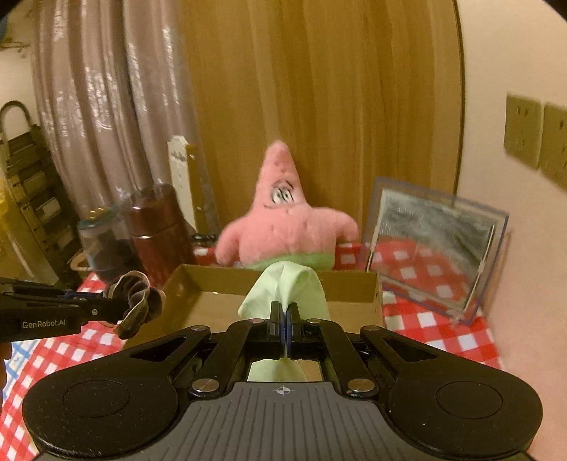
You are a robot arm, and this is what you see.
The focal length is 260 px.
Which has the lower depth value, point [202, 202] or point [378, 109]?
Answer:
point [378, 109]
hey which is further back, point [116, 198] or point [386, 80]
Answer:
point [116, 198]
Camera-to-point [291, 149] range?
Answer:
~45.3 centimetres
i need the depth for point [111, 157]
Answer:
~137.6 centimetres
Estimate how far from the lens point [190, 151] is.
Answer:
~89.5 centimetres
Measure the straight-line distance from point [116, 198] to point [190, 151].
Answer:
~105.3 centimetres
